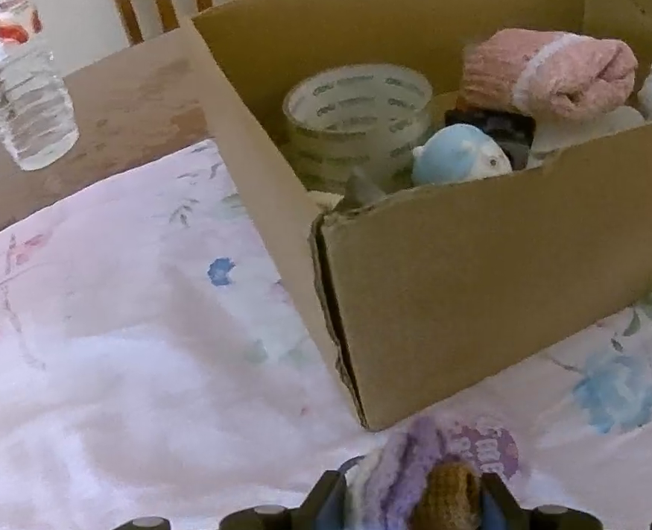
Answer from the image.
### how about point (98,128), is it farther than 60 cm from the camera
No.

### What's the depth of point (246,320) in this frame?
Roughly 25.5 cm.

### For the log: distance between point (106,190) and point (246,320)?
Roughly 16.6 cm.

